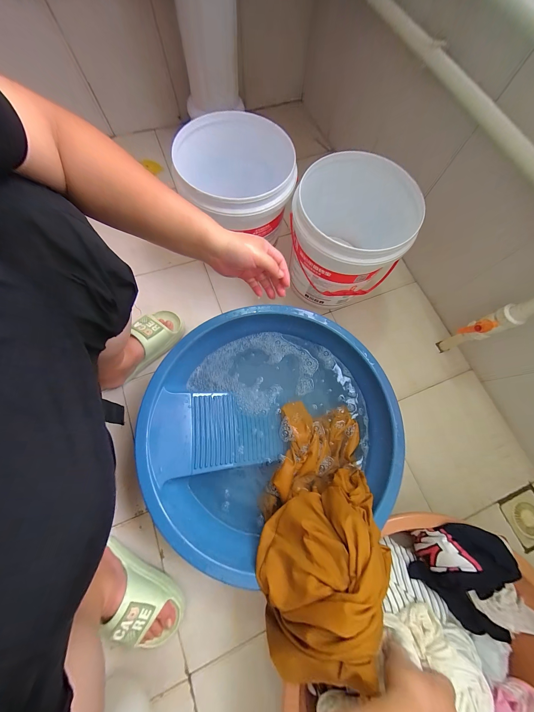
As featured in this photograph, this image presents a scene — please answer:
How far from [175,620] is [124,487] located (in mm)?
267

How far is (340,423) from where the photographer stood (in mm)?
493

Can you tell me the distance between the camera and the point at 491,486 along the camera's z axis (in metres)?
0.568

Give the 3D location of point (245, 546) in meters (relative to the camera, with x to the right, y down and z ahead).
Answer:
(-0.038, 0.344, 0.414)

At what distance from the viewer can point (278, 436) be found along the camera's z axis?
48.5 centimetres

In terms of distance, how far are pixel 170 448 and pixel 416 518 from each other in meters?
0.464

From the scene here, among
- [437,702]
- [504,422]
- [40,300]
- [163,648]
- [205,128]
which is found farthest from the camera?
[504,422]

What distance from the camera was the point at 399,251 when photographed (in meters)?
0.453

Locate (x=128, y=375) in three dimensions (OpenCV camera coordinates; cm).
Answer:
(-33.8, 4.7, 55.9)

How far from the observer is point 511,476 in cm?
57.5

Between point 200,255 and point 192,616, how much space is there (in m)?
0.703

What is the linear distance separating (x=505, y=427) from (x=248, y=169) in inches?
38.97

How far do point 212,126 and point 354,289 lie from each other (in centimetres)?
51.2

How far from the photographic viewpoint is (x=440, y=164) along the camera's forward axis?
1.747 ft

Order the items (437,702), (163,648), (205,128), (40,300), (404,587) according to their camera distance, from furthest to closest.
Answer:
(205,128) → (163,648) → (404,587) → (437,702) → (40,300)

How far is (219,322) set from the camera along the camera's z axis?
0.487 meters

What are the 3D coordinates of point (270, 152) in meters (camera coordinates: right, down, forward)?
(0.010, -0.532, 0.600)

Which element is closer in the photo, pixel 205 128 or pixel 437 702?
pixel 437 702

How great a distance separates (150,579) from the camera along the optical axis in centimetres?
45.3

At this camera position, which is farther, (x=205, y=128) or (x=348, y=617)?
(x=205, y=128)

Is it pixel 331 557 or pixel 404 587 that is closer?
pixel 331 557

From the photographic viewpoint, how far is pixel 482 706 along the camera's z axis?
33.9 cm

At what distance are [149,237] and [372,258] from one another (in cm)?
38.8
